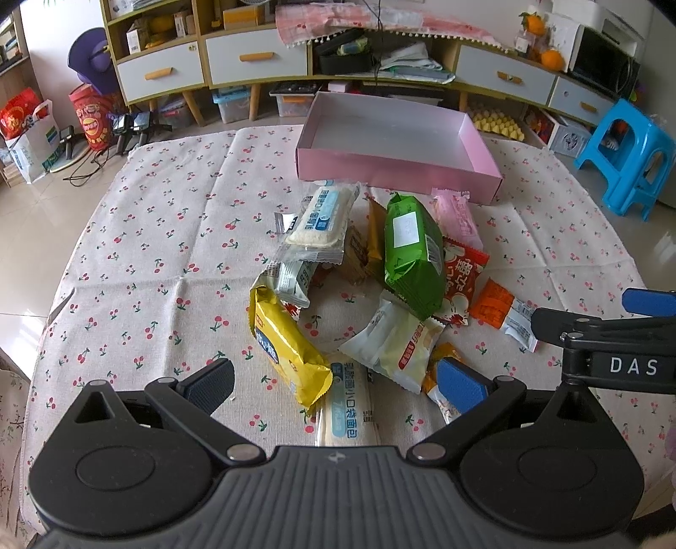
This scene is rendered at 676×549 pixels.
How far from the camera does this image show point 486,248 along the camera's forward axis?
315 millimetres

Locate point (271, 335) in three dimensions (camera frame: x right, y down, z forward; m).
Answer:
(-0.041, 0.031, 0.199)

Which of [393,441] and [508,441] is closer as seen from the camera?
[508,441]

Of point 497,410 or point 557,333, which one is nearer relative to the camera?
point 497,410

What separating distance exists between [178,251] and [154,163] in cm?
21.1

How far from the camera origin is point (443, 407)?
0.205 m

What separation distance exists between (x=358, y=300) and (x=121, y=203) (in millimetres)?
345

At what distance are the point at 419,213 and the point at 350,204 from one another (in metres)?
0.062

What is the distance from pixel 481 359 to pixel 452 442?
0.206 meters

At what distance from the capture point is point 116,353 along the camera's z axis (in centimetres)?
23.1

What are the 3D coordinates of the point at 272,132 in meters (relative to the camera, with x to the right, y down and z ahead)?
(-0.096, -0.235, 0.432)

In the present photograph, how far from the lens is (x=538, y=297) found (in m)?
0.279

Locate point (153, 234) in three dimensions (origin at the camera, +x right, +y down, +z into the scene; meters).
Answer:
(-0.209, -0.060, 0.315)

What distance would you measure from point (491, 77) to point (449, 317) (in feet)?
3.821

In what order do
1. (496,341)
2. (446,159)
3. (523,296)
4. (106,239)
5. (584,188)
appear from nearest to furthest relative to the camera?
(496,341) → (523,296) → (106,239) → (446,159) → (584,188)

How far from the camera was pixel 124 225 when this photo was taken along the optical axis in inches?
12.68

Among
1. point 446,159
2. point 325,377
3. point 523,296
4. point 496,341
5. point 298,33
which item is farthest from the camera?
point 298,33

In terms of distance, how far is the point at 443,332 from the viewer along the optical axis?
256 millimetres

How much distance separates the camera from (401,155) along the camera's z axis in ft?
1.340

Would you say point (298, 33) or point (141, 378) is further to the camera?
point (298, 33)

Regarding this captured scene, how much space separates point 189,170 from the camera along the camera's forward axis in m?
0.382

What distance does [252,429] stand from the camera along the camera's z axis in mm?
206

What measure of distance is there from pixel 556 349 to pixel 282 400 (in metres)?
0.254
